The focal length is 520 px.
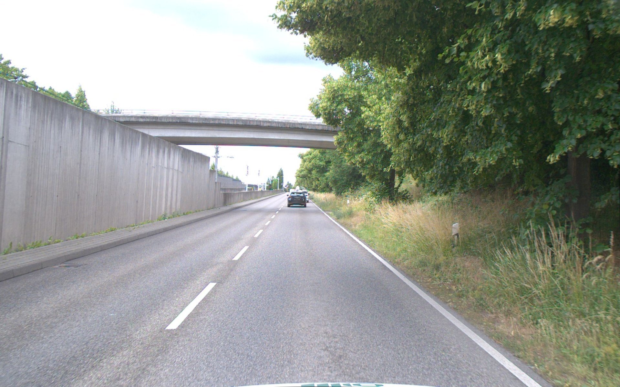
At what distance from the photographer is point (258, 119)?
37.7 metres

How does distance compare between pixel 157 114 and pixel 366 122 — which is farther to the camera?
pixel 157 114

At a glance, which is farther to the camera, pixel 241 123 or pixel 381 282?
pixel 241 123

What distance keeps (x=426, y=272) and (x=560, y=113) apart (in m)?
4.37

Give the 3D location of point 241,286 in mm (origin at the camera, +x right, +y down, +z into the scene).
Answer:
(-1205, 1497, 8543)

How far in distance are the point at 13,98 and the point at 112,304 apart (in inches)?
229

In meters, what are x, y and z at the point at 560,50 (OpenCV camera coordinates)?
(2.78, -1.51, 5.90)

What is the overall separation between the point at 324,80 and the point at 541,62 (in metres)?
17.4

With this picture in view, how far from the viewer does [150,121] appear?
3700 cm

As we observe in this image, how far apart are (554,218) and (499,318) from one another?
89.8 inches

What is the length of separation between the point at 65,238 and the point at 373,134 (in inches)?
499

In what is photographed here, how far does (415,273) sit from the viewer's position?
10.0m

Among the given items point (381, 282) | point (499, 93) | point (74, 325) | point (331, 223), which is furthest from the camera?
point (331, 223)

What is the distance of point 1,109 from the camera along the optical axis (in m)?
10.2

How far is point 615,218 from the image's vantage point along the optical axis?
8.90m

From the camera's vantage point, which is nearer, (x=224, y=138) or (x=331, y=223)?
(x=331, y=223)

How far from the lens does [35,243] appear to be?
11.7 m

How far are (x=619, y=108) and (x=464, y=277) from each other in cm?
371

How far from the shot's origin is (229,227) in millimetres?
21989

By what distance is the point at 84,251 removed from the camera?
38.7ft

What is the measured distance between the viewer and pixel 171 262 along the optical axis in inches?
444

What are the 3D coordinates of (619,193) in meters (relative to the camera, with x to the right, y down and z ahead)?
(4.08, 0.05, 6.99)

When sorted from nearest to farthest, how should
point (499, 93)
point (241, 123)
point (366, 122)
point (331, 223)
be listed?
1. point (499, 93)
2. point (366, 122)
3. point (331, 223)
4. point (241, 123)
